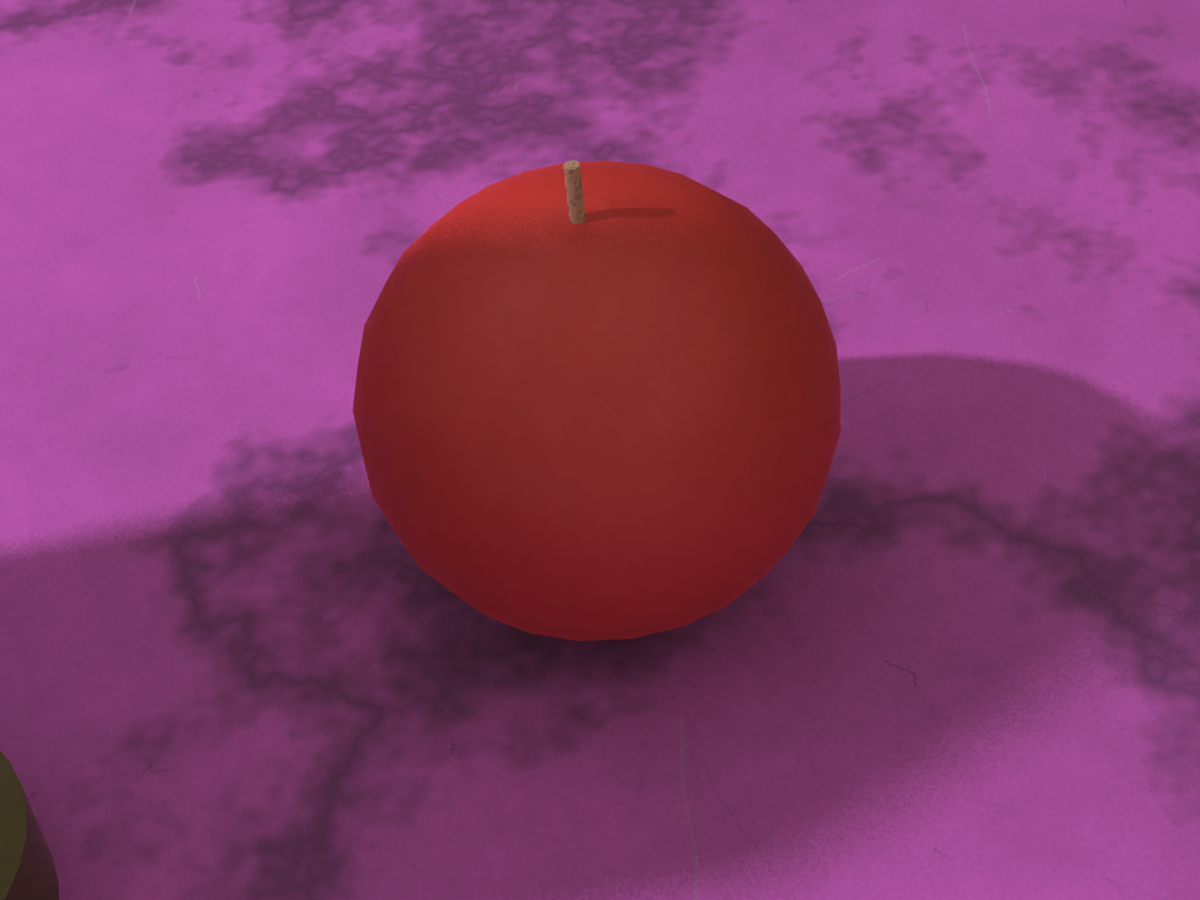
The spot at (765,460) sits 31.8 cm from the camera.
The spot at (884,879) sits 31.7 cm from the camera.
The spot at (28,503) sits 39.7 cm from the camera.
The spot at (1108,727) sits 33.5 cm from the camera.
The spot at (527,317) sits 31.2 cm from the camera.
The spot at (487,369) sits 31.2 cm from the camera.
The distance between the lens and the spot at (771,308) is 32.1 cm.
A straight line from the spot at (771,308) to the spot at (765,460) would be 2.4 cm long.
